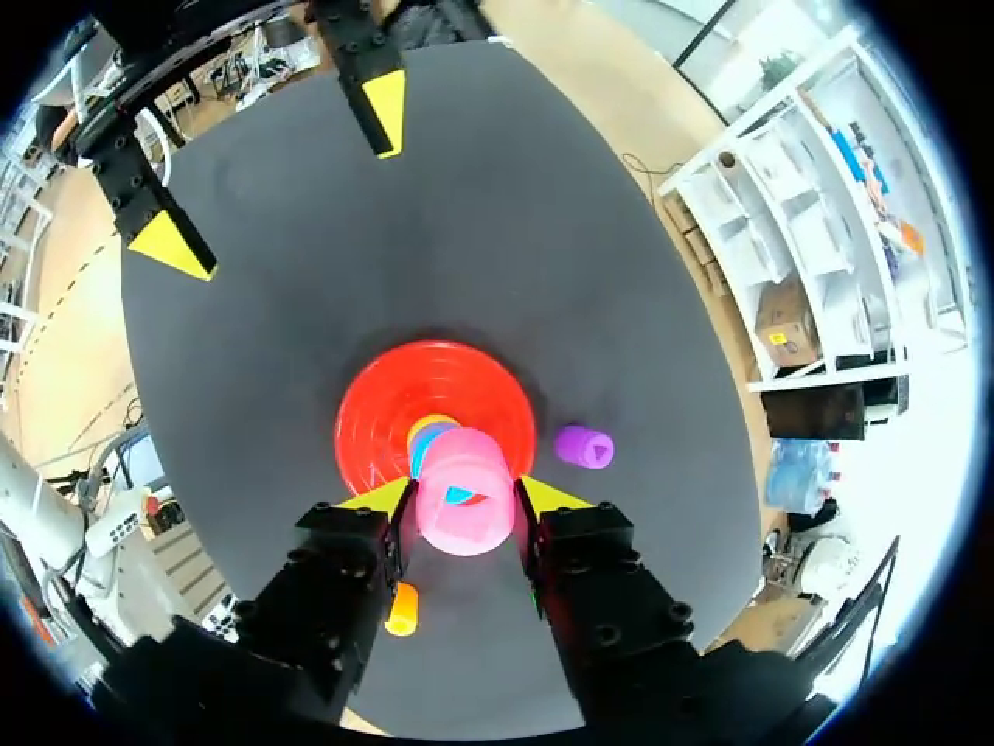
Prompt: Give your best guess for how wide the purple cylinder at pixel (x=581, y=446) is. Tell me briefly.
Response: That'd be about 33 millimetres.

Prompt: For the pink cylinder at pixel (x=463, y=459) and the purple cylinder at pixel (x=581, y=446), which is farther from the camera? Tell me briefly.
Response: The purple cylinder is the farther one.

